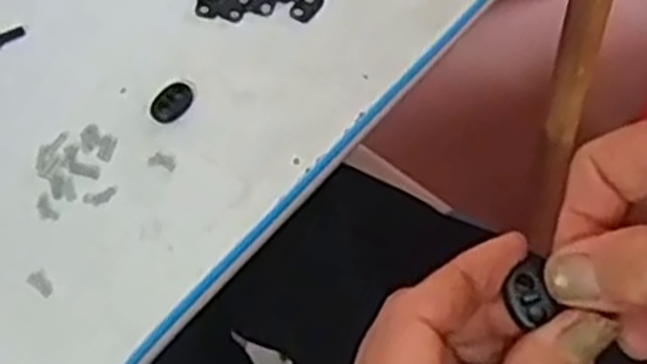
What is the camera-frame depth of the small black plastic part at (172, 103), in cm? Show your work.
Opposite edges: (154, 121), (190, 85)
Physical size across the line of sight ≈ 2.3 cm
Size in pixels = √((190 - 154)² + (121 - 85)²) = 51 px
Focal length ≈ 890 px
Depth = focal length × physical size / size in pixels = 890 × 2.3 / 51 = 40.1 cm
